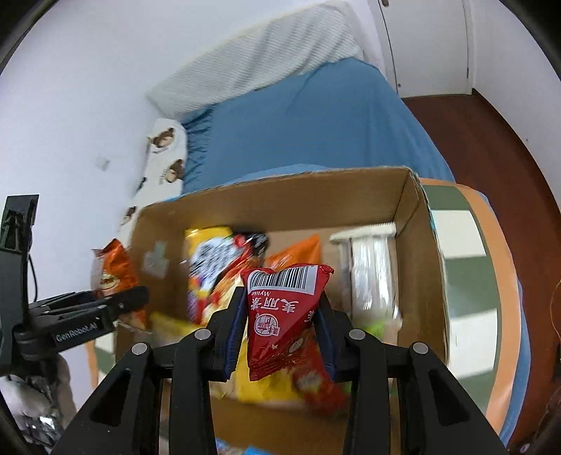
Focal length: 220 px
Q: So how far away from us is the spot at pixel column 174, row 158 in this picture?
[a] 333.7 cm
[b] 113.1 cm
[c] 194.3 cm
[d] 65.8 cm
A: b
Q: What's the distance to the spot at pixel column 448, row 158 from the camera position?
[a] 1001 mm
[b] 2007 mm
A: a
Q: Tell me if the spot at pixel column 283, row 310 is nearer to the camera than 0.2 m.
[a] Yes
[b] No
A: a
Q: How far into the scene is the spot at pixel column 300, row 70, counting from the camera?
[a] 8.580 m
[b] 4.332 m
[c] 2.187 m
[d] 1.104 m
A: d
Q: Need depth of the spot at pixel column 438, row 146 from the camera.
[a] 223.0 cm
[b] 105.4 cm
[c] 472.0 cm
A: b
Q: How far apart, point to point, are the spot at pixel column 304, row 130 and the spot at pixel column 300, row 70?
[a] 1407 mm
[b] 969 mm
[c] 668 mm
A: c
